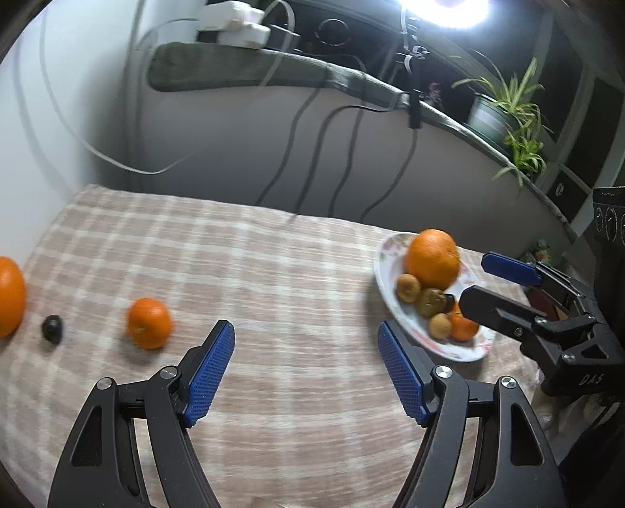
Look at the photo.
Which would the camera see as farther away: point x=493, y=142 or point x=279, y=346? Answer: point x=493, y=142
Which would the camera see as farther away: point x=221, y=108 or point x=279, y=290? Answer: point x=221, y=108
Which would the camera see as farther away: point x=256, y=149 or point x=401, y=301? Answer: point x=256, y=149
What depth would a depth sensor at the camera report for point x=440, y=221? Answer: roughly 51.8 centimetres
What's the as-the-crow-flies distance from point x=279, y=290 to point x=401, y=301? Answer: roughly 12.7 centimetres
